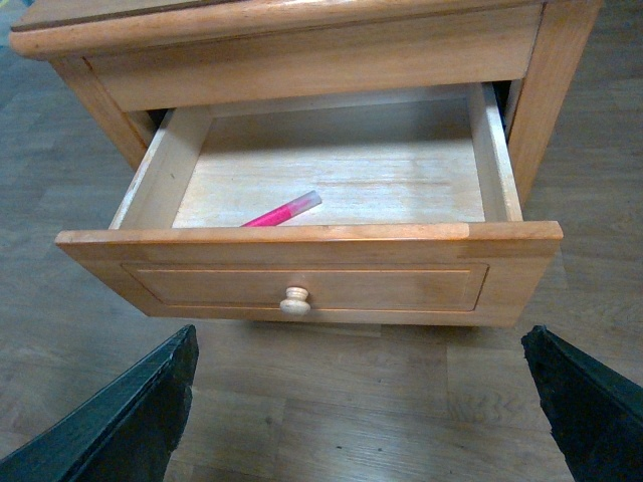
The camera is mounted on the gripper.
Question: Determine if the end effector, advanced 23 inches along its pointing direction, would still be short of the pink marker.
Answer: Nope.

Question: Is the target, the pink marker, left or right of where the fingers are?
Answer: For the pink marker, it's left.

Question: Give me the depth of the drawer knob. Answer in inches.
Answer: Roughly 12.5 inches.

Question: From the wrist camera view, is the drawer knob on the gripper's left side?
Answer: Yep.

